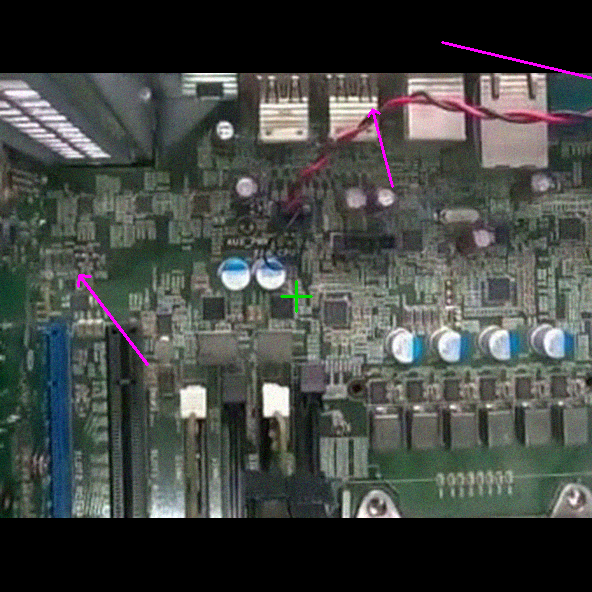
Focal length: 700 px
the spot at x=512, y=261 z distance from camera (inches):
7.8
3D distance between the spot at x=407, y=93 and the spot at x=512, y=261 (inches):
2.4
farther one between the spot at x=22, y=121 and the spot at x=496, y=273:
spot at x=496, y=273
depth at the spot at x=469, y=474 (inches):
7.9
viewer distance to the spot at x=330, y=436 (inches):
7.7
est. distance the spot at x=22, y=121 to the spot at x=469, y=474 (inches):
5.9
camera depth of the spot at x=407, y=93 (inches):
6.5
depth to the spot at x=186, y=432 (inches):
6.9
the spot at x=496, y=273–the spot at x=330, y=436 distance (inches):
2.6
